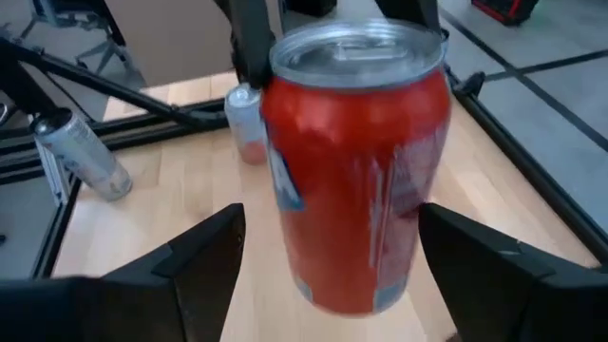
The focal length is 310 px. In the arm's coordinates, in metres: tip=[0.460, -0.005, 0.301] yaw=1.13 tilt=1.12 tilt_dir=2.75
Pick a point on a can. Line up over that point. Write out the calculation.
Can: pixel (356, 161)
Where the gripper would land: (334, 223)
Gap right in the picture ≈ 0.007 m
Gap up in the picture ≈ -0.001 m
Picture right, in the arm's axes = (cos(yaw), sin(yaw)) = (cos(1.13), sin(1.13)) = (0.427, 0.904)
Picture up, in the arm's axes = (-sin(yaw), cos(yaw)) = (-0.904, 0.427)
Move = gap right × picture right + gap up × picture up = 0.007 × (0.427, 0.904) + (-0.001) × (-0.904, 0.427) = (0.004, 0.006) m
New position = tip + move = (0.460, -0.005) + (0.004, 0.006) = (0.464, 0.001) m
Length of the move = √(0.004² + 0.006²) = 0.007 m
Lined up before moving (within 0.02 m)? 0.007 < 0.02, so yes
